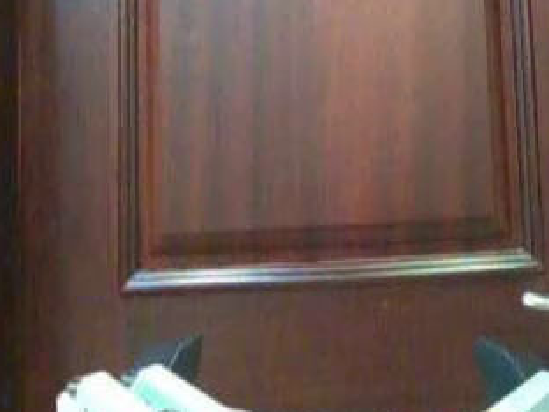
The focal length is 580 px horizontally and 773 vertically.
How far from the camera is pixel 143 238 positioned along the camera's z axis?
24.48 inches

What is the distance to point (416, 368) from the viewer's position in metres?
0.57

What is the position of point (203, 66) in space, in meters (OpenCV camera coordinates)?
(-0.075, -0.115, 0.617)

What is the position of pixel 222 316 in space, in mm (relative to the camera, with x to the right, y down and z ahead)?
(-52, 84, 606)

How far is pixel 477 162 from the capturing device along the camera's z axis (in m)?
0.57

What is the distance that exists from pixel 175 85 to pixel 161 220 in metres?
0.11

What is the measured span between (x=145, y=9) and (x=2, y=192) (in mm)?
204

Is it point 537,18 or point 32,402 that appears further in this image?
point 32,402

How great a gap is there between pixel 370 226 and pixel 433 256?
68 mm

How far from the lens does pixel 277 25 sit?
607mm

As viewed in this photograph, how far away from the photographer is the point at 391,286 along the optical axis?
580 millimetres

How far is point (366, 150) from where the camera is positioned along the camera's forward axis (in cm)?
59.0

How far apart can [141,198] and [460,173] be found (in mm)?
335

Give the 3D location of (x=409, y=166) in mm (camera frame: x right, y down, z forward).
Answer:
(140, -32, 582)

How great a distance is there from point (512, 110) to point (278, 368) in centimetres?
31.1

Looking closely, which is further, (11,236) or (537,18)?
(11,236)

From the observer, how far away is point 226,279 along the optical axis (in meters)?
0.61

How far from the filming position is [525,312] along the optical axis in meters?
0.56

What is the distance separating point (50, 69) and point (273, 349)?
0.33m

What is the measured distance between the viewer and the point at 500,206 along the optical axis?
1.858 feet
